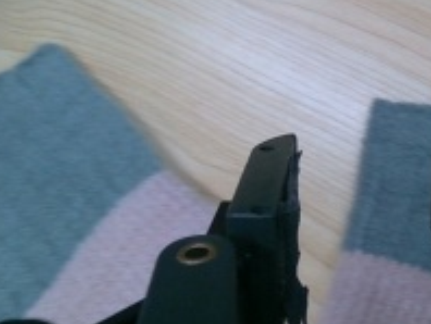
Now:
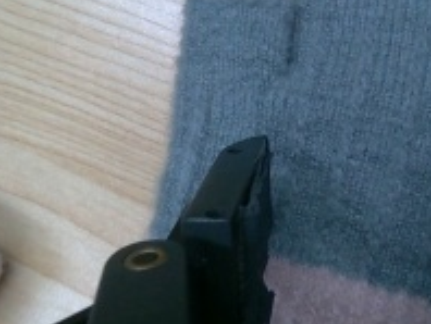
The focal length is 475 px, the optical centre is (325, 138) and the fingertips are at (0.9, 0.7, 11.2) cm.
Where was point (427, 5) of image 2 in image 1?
out of view
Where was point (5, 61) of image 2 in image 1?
[249, 129]
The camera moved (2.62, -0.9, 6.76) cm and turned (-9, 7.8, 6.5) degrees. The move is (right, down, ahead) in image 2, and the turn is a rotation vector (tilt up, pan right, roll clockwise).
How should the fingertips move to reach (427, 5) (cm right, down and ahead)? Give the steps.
In image 1: out of view, so can't triangulate
Depth by eye ≈ 12.9 cm
Right of the camera = (x - centre x) × depth / focal length = (427 - 325) × 12.9 / 475 = 2.8 cm
Down from the camera = (y - centre y) × depth / focal length = (5 - 138) × 12.9 / 475 = -3.6 cm
From the fingertips = (right, down, depth) - fingertips = (2.8, -3.6, 12.9) - (0.9, 0.7, 11.2) = (1.9, -4.3, 1.7) cm
Between the fingers? no
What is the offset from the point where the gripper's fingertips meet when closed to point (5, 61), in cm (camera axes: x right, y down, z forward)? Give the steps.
In image 1: (249, 129)
Lens distortion: small
Corrected for the turn = (249, 129) rotated by (9, -7.8, -6.5) degrees = (174, 65)
Shift in x = 174 - 5 = 169 px
Pixels from centre = 174 - 325 = -151 px
Depth = (focal length × move right - pixels from centre × move ahead) / shift = (475 × 2.62 - (-151) × 6.76) / 169 = (1244.5 - (-1020.76)) / 169 = 2265.26 / 169 = 13.4 cm
Right of the camera = (x - centre x) × depth / focal length = (5 - 325) × 13.4 / 475 = -9.0 cm
Down from the camera = (y - centre y) × depth / focal length = (61 - 138) × 13.4 / 475 = -2.2 cm
From the fingertips = (right, down, depth) - fingertips = (-9.0, -2.2, 13.4) - (0.9, 0.7, 11.2) = (-9.9, -2.9, 2.2) cm
Between the fingers? no
